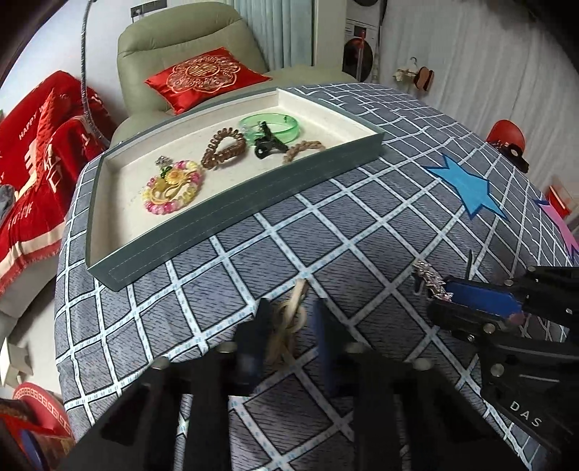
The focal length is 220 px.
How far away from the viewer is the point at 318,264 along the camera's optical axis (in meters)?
0.147

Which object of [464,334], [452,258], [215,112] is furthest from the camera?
[215,112]

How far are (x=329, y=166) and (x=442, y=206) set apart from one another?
0.399 ft

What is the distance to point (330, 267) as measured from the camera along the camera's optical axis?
5.72 inches

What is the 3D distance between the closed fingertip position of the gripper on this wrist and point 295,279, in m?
0.018

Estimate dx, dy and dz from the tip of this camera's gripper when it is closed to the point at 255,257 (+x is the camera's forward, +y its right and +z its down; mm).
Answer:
(19, -24, -28)

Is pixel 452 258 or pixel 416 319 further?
pixel 452 258

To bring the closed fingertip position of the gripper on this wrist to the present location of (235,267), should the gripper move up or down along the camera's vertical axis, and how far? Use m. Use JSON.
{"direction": "up", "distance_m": 0.022}

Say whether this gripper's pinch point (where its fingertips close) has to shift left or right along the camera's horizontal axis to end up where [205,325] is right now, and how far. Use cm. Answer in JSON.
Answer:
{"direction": "left", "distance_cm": 5.2}

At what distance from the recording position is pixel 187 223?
5.38 inches

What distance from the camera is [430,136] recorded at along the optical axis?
28.0 centimetres

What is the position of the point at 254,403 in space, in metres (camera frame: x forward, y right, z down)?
(0.097, -0.020, 0.083)

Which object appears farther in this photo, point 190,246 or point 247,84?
point 247,84

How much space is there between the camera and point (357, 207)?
0.178 metres

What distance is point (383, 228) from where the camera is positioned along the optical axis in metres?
0.165

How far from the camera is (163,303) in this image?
129mm

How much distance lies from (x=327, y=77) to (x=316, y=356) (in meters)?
0.985

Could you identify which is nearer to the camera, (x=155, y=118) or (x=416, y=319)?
(x=416, y=319)

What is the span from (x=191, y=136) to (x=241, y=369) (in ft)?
0.986

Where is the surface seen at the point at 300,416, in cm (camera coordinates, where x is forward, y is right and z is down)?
(9.3, 0.4, 8.8)

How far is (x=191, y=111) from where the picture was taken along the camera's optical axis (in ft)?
0.810

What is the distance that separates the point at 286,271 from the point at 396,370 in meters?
0.094

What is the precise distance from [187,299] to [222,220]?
0.200 feet

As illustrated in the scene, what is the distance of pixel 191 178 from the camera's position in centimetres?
18.2

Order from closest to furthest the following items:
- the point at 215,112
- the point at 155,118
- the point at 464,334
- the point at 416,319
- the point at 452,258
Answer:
the point at 464,334
the point at 416,319
the point at 452,258
the point at 215,112
the point at 155,118

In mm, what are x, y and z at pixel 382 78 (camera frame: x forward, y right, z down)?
(1717, 960, -1796)

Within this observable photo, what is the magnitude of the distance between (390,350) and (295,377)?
5.7cm
